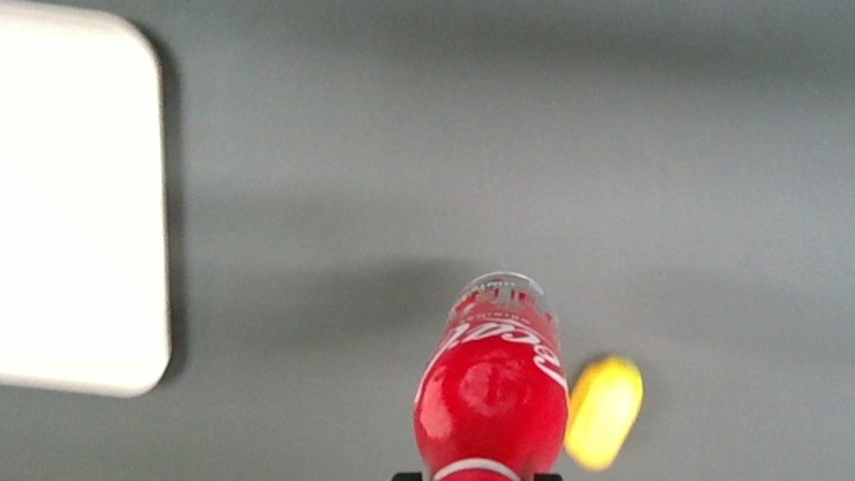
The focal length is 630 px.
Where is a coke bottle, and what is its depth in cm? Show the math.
Position in the image: (488, 391)
Edges: (416, 443), (562, 443)
Span in pixels = 562 - 416 = 146 px
Real span ≈ 4.4 cm
Distance = focal length · real span / span in pixels = 630 · 4.4 / 146 = 19.0 cm
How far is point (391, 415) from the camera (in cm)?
49.1
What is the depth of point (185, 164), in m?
0.431
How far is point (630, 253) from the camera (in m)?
0.456
